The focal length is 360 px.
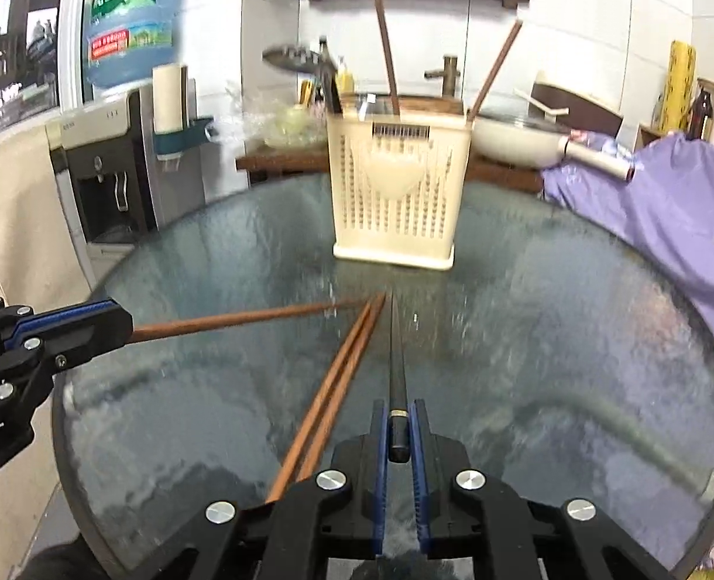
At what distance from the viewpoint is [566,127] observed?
0.769m

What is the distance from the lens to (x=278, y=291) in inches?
14.08

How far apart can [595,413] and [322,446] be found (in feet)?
0.654

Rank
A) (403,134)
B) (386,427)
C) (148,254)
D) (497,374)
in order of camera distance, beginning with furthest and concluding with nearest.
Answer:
(148,254) → (403,134) → (497,374) → (386,427)

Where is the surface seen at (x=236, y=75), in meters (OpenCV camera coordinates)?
(-0.349, -0.601, 0.838)

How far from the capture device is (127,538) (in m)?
0.144

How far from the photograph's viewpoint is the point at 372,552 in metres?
0.064

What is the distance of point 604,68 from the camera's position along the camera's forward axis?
0.884 metres

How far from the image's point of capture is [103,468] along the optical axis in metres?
0.182

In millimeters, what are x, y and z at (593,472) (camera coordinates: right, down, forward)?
(151, 117, 173)

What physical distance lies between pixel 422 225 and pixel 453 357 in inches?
6.06

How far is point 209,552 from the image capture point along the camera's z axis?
53mm

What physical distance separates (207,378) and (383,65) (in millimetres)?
1225

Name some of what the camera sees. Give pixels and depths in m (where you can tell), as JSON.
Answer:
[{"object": "water dispenser", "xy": [104, 172]}, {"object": "pan", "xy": [519, 140], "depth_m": 0.742}, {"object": "cream perforated utensil basket", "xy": [400, 196], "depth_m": 0.354}, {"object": "black chopstick", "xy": [397, 348]}]

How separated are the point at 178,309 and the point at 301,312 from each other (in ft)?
0.435

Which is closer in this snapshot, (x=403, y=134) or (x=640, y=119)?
(x=403, y=134)

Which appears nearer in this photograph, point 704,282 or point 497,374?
point 497,374

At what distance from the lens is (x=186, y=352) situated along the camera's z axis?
28.3 centimetres
